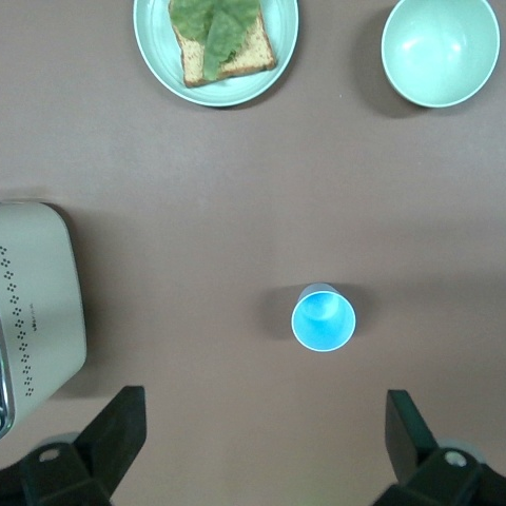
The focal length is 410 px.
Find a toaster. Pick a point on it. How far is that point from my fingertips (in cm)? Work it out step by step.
Where the fingertips would meet: pixel (266, 412), depth ≈ 16.4 cm
Toaster: pixel (18, 326), depth ≈ 43.0 cm
Forward = object depth - fingertip depth = 43.0 - 16.4 = 26.6 cm
Right of the fingertips ≈ -28.0 cm
Down from the fingertips ≈ 1.1 cm
Straight-line distance = sqrt(forward^2 + right^2 + down^2) = sqrt(26.6^2 + (-28.0)^2 + 1.1^2) = 38.6 cm
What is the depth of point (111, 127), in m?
0.54
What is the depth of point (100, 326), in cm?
58.6
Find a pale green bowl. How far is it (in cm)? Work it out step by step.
Pixel: (440, 42)
Opposite edges: (382, 53), (498, 53)
Size in the image = 498 - 382 = 116 px
Actual size ≈ 13.2 cm
Depth = focal length * actual size / size in the image = 410 * 13.2 / 116 = 46.7 cm
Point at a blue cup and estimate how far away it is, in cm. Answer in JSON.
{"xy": [323, 318], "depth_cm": 57.8}
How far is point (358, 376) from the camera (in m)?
0.60
